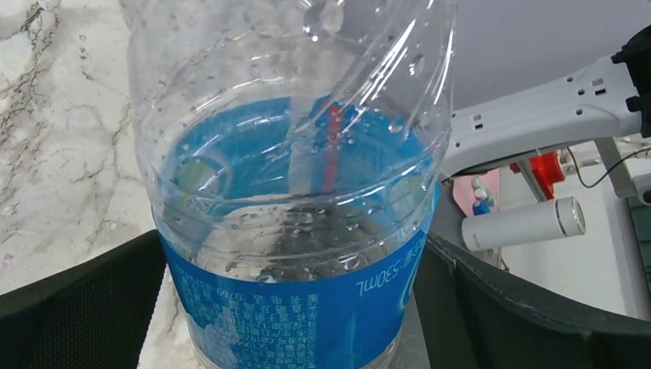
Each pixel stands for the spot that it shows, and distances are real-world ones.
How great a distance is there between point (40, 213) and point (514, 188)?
1.350m

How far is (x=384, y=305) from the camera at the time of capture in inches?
3.55

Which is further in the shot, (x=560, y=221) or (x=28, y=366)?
(x=560, y=221)

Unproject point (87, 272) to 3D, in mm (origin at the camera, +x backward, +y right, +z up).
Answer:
(-97, -57, -21)

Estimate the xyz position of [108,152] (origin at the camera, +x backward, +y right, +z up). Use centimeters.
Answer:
(-34.9, -18.5, 2.7)

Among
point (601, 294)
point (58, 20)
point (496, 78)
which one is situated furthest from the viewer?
point (601, 294)

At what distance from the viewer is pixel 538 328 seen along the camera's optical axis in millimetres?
70

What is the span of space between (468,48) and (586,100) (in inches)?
14.28

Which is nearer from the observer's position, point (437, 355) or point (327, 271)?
point (327, 271)

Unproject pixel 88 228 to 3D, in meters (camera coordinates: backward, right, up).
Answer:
(-0.322, -0.187, -0.035)

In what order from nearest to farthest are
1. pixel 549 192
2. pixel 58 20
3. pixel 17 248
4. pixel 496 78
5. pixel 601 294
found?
1. pixel 17 248
2. pixel 58 20
3. pixel 496 78
4. pixel 549 192
5. pixel 601 294

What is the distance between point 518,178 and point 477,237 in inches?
27.69

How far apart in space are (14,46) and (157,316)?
0.243 m

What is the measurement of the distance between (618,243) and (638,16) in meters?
2.131

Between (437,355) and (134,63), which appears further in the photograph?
(134,63)

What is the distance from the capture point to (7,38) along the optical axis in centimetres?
31.0

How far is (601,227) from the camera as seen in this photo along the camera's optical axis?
2322 mm

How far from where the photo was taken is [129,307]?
115mm

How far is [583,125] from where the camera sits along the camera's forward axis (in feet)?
1.288

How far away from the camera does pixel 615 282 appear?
2221mm

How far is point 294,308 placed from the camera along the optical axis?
0.255 ft

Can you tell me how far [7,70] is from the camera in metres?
0.304
